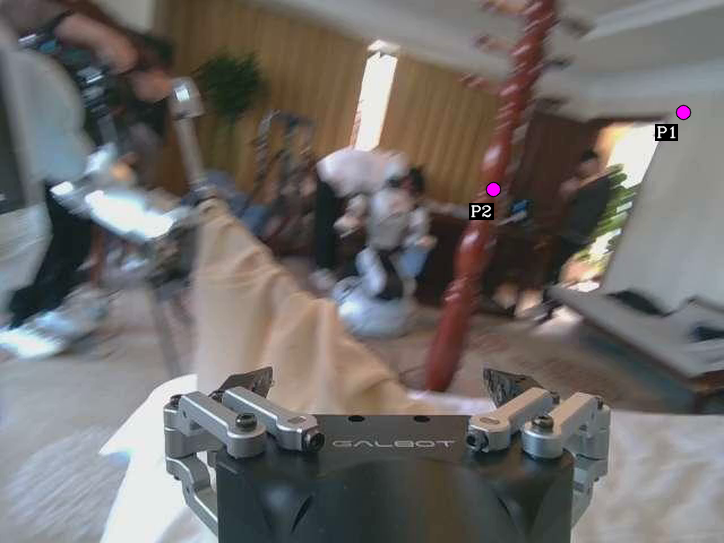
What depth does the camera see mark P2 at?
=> I'd say 3.7ft.
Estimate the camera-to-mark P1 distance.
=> Estimated at 12.8ft.
